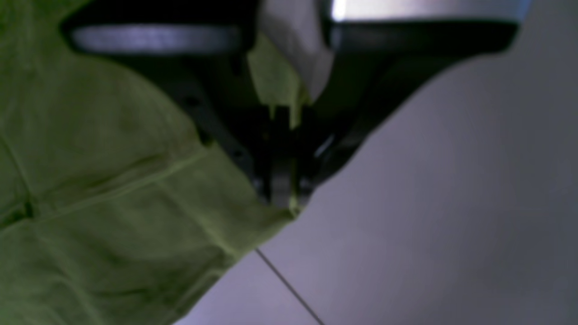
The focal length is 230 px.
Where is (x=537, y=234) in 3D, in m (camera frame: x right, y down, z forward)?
(0.154, 0.045, 0.146)

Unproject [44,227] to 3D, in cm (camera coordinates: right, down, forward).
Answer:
(-14.0, 3.8, 13.7)

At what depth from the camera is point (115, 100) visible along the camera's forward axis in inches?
5.19

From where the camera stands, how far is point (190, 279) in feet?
0.472

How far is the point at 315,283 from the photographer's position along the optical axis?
149 mm

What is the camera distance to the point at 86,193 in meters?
0.136

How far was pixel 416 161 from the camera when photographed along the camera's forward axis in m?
0.139

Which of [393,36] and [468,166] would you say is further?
[468,166]

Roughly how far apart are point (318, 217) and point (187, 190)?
81mm

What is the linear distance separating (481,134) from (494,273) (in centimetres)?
8.7

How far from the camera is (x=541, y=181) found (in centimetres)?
14.1

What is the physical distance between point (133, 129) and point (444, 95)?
17.4 cm

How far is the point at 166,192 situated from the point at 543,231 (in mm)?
231

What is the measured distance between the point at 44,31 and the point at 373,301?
9.60 inches

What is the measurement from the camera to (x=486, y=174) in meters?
0.140

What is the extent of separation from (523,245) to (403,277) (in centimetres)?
7.6

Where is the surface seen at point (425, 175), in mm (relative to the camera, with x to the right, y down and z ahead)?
(81, 9, 140)

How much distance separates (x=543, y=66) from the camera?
0.131 metres

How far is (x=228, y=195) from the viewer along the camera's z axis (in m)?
0.138

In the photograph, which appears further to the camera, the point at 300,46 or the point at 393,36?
the point at 300,46

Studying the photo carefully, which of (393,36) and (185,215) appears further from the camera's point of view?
(185,215)
